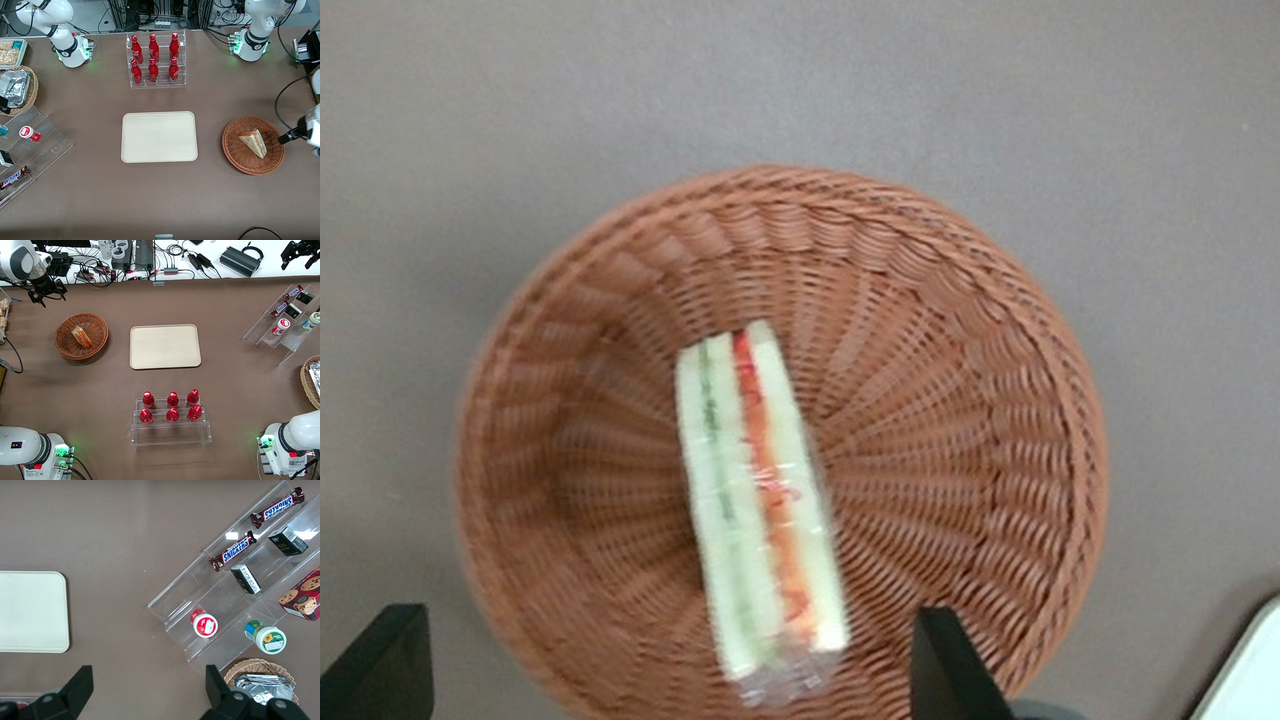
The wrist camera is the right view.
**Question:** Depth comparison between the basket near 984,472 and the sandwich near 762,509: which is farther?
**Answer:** basket

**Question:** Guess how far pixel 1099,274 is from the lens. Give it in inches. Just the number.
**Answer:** 16.2

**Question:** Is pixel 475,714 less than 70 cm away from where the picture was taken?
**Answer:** Yes

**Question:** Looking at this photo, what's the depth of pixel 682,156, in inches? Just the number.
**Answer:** 15.4

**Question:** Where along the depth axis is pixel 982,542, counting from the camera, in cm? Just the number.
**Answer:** 42.1

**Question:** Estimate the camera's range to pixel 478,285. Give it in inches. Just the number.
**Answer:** 15.6

